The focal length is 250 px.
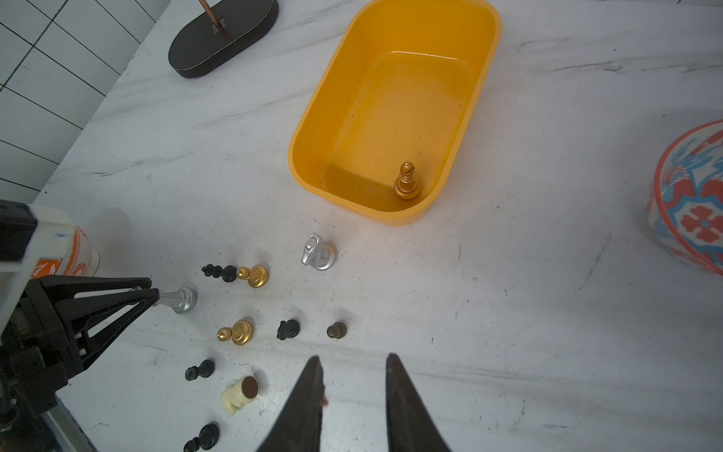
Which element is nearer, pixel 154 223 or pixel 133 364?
pixel 133 364

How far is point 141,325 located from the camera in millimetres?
331

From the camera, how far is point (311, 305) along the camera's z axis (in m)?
0.283

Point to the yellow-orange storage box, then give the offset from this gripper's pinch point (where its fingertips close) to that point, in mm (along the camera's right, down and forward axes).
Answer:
(391, 117), offset (50, -180, 228)

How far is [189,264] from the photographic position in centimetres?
34.1

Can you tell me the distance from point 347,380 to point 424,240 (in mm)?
155

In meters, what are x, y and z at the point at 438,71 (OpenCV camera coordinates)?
(0.113, -0.185, 0.325)

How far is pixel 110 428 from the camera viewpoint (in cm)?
30.0

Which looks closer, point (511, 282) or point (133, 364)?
point (511, 282)

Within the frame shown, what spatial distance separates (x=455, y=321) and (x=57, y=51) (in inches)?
30.91

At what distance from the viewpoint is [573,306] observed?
0.735 feet

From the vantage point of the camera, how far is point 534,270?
0.239 metres

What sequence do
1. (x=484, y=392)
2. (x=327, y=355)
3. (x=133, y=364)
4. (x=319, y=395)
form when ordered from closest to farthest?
(x=319, y=395), (x=484, y=392), (x=327, y=355), (x=133, y=364)

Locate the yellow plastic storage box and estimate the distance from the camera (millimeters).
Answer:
(372,213), 226 millimeters

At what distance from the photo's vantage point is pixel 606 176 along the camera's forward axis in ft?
0.810

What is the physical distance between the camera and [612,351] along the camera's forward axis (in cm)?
20.9

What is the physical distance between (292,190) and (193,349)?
0.707 ft

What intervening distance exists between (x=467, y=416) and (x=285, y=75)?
18.22 inches

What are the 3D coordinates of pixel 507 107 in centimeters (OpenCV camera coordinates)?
(18.0, -12.8, 29.3)
